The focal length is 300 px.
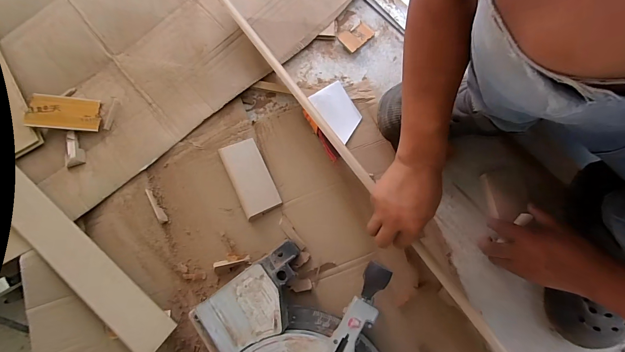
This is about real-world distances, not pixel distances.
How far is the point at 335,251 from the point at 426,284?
6.39 inches

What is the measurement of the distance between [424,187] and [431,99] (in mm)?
111

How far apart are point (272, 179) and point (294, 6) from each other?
361 mm

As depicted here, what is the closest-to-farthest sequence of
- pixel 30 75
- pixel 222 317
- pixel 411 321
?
pixel 222 317 → pixel 411 321 → pixel 30 75

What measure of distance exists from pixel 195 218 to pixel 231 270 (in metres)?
0.114

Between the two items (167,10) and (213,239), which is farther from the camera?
(167,10)

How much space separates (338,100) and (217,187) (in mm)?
281

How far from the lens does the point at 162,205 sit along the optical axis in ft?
1.753

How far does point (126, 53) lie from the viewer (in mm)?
596

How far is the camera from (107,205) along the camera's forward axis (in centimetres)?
51.6

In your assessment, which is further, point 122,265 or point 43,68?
point 43,68

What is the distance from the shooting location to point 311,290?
0.502 m

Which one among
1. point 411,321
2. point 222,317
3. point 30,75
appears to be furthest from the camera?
point 30,75

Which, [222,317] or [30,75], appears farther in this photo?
[30,75]

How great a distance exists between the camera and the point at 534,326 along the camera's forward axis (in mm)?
482

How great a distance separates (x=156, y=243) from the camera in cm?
52.1

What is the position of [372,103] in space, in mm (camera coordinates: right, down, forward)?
(114, -138, 562)

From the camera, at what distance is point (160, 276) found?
50.9 centimetres

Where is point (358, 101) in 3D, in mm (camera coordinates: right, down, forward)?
(89, -144, 568)

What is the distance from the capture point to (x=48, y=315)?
465 millimetres

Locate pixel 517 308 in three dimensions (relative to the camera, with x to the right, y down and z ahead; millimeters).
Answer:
(340, 220, 490)

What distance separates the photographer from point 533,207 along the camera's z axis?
18.04 inches

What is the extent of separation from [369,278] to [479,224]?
0.233 meters
